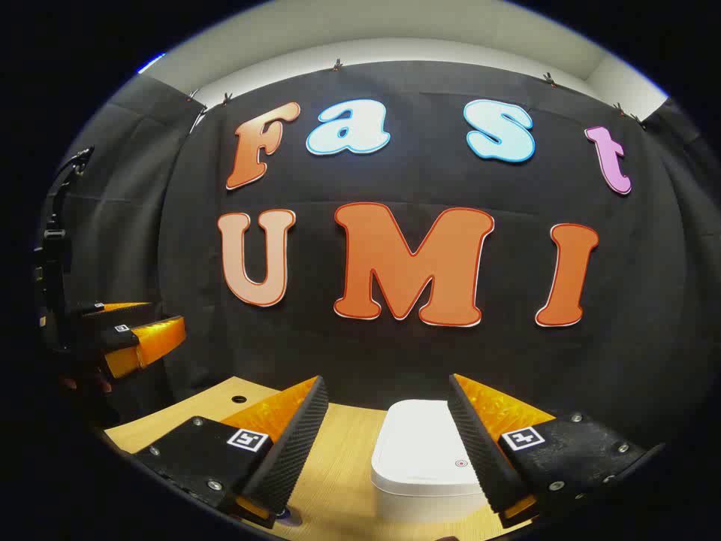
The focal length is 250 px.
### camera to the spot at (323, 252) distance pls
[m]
0.564 m

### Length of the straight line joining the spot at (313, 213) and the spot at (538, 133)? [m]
0.629 m

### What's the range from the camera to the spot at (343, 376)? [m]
0.629 m

